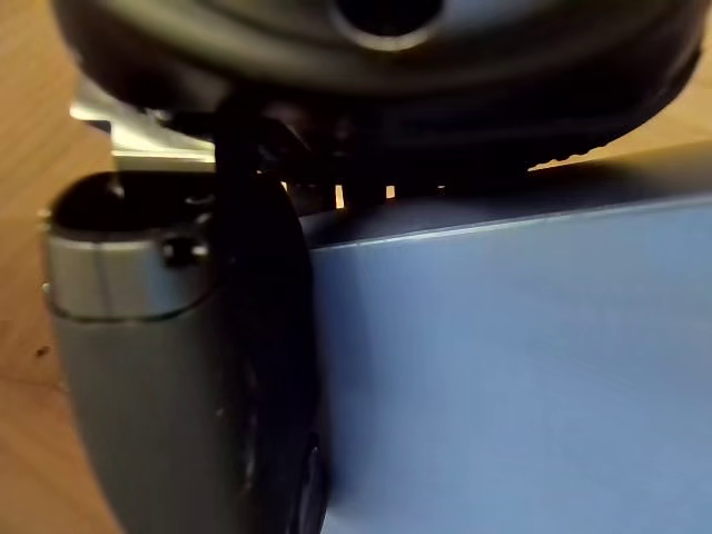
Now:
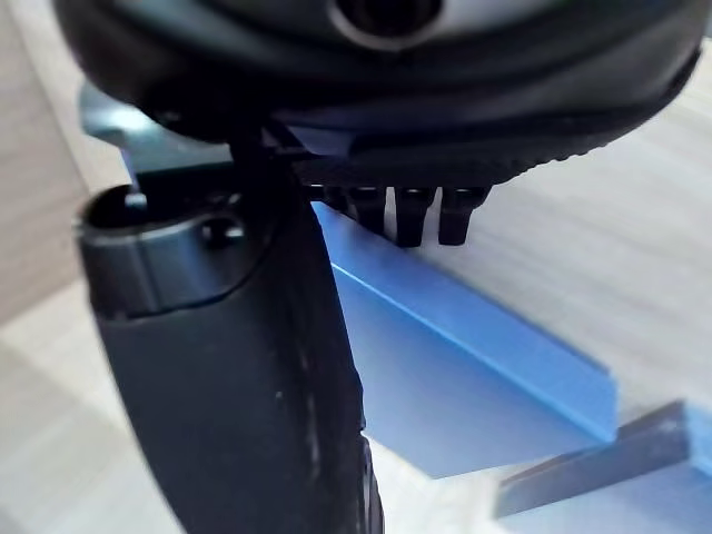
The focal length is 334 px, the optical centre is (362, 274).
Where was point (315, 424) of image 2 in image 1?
on the gripper
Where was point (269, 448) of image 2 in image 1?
on the gripper
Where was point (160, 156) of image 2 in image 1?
moved
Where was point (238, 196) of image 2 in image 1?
on the gripper
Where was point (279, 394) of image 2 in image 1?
on the gripper
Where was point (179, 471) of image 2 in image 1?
on the gripper
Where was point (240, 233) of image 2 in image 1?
on the gripper
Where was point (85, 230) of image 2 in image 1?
on the gripper
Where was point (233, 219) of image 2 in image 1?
on the gripper
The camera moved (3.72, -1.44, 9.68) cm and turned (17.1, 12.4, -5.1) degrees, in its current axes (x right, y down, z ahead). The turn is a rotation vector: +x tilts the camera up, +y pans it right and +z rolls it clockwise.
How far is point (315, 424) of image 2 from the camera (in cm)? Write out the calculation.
In image 1: it moves with the camera, so can't triangulate
Depth by eye ≈ 5.8 cm
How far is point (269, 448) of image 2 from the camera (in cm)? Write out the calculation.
In image 1: it moves with the camera, so can't triangulate
Depth by eye ≈ 5.2 cm
